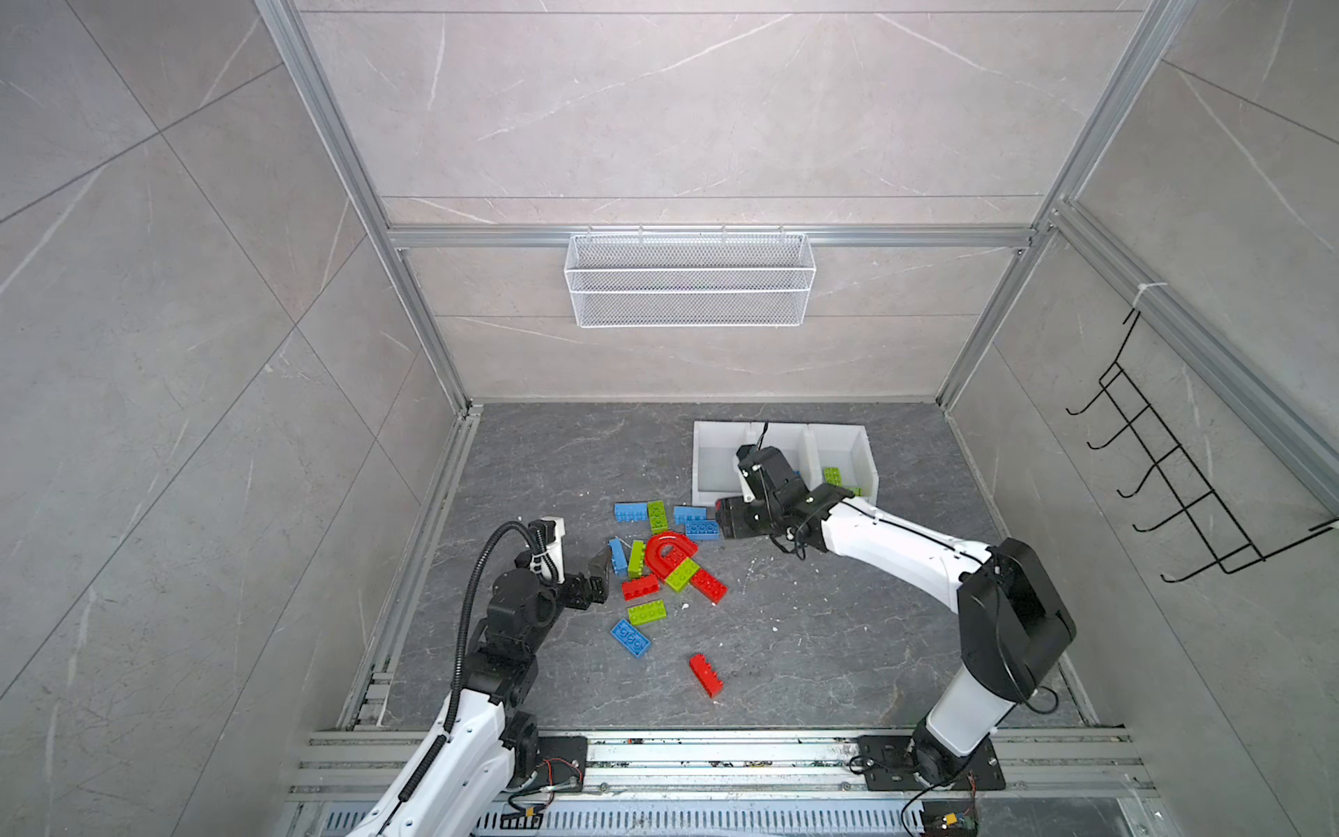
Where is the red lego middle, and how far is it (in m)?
(713, 589), 0.915 m
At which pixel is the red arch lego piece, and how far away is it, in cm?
(664, 552), 97.3 cm
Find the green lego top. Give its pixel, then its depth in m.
(657, 510), 1.017 m
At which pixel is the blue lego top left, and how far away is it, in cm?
(626, 511), 100.6 cm
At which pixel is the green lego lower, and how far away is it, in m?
(658, 607), 0.899 m
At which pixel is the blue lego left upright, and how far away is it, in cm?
(621, 563), 93.2 cm
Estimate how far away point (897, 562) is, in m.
0.555
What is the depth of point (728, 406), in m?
1.227
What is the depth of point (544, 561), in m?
0.690
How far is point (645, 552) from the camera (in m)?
0.955
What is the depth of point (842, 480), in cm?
108.5
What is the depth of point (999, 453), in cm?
110.2
